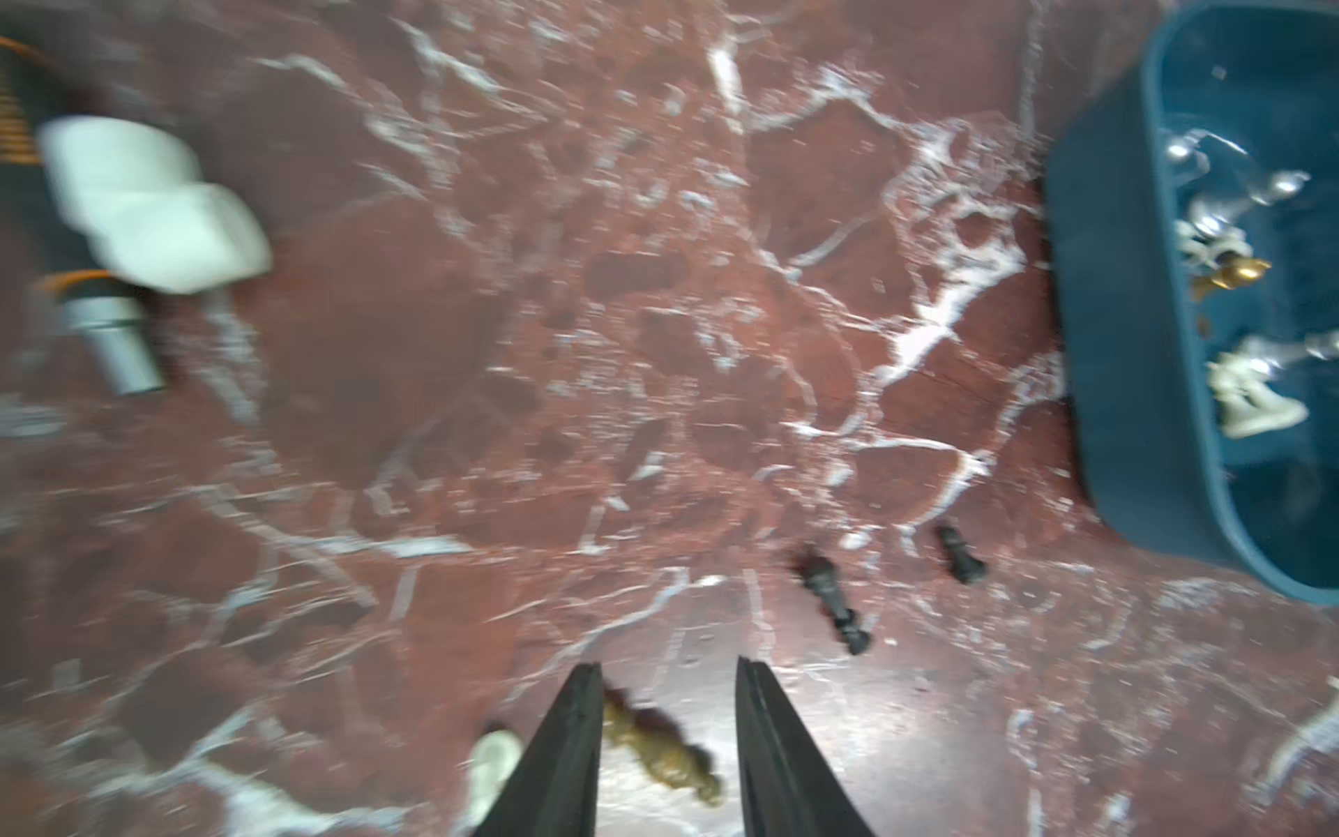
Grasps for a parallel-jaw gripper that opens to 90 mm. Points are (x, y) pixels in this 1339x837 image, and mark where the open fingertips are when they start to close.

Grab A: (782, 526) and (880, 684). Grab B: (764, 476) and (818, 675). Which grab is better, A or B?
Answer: A

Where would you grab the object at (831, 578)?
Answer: [[803, 624], [861, 582]]

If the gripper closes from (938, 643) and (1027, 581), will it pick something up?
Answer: No

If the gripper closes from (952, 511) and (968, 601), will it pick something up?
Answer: No

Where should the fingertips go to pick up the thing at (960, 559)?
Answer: [[931, 566], [988, 552]]

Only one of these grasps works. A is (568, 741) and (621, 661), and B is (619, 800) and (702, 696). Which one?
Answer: B

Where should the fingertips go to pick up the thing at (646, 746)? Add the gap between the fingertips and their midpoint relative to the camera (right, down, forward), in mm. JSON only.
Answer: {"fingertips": [[639, 791], [686, 708]], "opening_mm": 37, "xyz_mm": [-2, 137, 206]}

